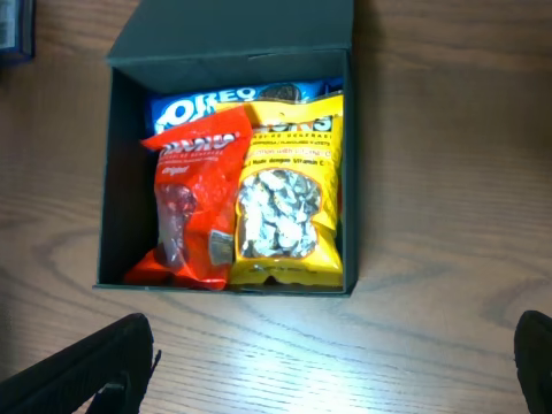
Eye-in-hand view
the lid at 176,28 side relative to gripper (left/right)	Left
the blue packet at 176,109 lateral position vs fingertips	13.6 centimeters left
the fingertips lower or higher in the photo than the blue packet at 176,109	Lower
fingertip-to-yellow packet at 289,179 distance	20.9 centimeters
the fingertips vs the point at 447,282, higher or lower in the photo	Lower
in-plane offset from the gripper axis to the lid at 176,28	12.6 centimeters left; 7.7 centimeters up
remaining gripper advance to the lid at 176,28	26.3 centimeters
